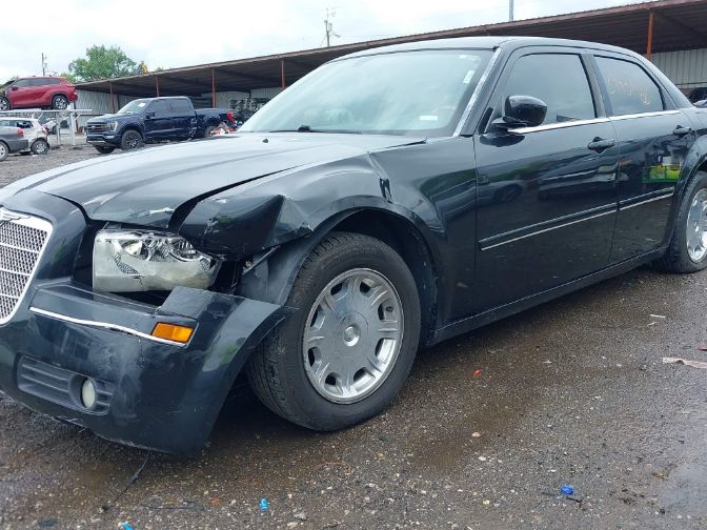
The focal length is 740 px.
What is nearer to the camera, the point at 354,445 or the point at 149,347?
the point at 149,347

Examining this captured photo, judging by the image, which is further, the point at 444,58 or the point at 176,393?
the point at 444,58

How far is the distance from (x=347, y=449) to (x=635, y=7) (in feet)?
61.8

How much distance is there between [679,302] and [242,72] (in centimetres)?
3234

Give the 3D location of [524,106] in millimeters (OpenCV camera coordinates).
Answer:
(795, -736, 3438)

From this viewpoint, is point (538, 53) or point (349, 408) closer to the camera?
point (349, 408)

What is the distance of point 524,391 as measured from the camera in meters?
3.43

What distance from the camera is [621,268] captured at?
464 centimetres

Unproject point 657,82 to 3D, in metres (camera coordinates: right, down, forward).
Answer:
(2.09, -1.25, 5.07)

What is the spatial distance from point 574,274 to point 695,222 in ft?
5.98

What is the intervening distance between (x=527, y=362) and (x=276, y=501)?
5.77 ft

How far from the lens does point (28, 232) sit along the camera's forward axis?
2.78 meters

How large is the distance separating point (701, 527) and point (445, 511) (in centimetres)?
80

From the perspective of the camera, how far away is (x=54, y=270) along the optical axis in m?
2.68

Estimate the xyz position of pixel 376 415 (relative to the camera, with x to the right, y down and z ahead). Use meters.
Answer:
(0.10, 0.64, 3.14)

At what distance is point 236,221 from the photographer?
2513mm

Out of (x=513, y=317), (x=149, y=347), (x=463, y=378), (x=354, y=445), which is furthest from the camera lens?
(x=513, y=317)

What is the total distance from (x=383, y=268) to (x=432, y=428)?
69 cm

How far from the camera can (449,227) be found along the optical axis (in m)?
3.26

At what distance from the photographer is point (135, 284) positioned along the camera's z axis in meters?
2.62

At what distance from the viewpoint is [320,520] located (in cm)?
240

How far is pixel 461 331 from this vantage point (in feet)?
11.5

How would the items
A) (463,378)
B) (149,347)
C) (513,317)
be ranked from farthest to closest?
(513,317), (463,378), (149,347)
